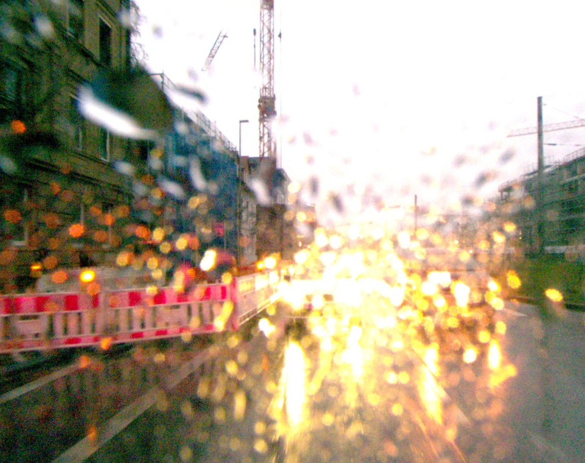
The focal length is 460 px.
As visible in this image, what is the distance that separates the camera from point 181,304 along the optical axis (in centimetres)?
840

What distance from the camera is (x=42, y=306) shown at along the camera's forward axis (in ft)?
24.7

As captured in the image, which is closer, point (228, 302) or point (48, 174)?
point (228, 302)

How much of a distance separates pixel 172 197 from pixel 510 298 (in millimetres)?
15219

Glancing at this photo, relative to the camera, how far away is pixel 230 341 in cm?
851

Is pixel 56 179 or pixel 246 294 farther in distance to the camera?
pixel 56 179

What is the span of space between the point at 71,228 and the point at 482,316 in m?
14.1

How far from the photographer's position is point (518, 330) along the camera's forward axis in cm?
867

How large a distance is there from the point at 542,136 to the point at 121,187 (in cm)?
2095

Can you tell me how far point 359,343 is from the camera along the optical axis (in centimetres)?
815

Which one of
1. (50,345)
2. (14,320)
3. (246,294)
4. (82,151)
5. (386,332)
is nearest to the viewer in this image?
(14,320)

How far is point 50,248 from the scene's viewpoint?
15.7 meters

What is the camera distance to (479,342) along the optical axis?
25.4 ft

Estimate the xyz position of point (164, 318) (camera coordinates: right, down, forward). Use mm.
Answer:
(-2172, 1545, 8151)

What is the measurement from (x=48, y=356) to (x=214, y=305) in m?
2.69

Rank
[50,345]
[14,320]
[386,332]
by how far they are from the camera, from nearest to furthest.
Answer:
[14,320] → [50,345] → [386,332]

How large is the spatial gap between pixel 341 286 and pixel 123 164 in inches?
568

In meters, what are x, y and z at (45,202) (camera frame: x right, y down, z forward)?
(-7.79, -0.87, 15.50)

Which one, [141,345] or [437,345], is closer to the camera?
[141,345]

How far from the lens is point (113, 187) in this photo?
64.8 feet

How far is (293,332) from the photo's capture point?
9431 millimetres

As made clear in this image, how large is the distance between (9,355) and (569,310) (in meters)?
11.6

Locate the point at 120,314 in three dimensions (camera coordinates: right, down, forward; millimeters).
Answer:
(-2835, 1420, 7925)
